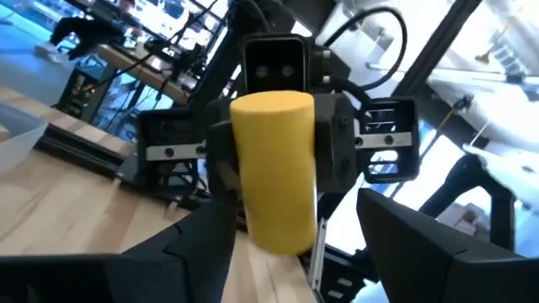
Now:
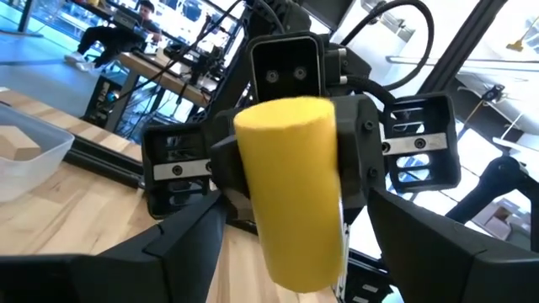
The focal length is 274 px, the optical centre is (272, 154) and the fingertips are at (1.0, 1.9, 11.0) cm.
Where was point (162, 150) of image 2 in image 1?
[155, 133]
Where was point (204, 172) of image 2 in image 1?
[193, 156]
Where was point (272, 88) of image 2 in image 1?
[260, 83]
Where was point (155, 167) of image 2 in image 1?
[148, 148]
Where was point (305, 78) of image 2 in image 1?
[292, 75]
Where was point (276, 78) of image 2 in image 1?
[265, 73]
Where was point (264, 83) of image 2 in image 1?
[253, 77]
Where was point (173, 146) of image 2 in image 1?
[166, 130]
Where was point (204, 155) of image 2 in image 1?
[194, 140]
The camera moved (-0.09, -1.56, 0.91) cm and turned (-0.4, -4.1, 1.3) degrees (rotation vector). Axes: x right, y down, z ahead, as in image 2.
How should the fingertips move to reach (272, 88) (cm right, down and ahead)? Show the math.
In image 1: (260, 83)
Lens distortion: small
With the camera's turn undone = (260, 83) rotated by (0.4, 4.1, -1.3) degrees = (278, 81)
Shift in y = 81 - 88 = -7 px, too small to triangulate
Depth ≈ 18.2 cm
Right of the camera = (x - centre x) × depth / focal length = (272 - 272) × 18.2 / 274 = 0.0 cm
Down from the camera = (y - centre y) × depth / focal length = (88 - 154) × 18.2 / 274 = -4.4 cm
Offset = (right, down, depth) - fingertips = (0.0, -4.4, 18.2) - (1.0, 1.9, 11.0) = (-1.0, -6.3, 7.2) cm
If I closed now, would that point be between the fingertips? no
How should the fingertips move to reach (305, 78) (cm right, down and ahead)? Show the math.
In image 1: (292, 75)
Lens distortion: small
With the camera's turn undone = (292, 75) rotated by (0.4, 4.1, -1.3) degrees = (310, 72)
Shift in y = 72 - 78 = -6 px, too small to triangulate
Depth ≈ 18.0 cm
Right of the camera = (x - centre x) × depth / focal length = (305 - 272) × 18.0 / 274 = 2.2 cm
Down from the camera = (y - centre y) × depth / focal length = (78 - 154) × 18.0 / 274 = -5.0 cm
Offset = (right, down, depth) - fingertips = (2.2, -5.0, 18.0) - (1.0, 1.9, 11.0) = (1.2, -6.9, 7.0) cm
If I closed now, would that point be between the fingertips? no
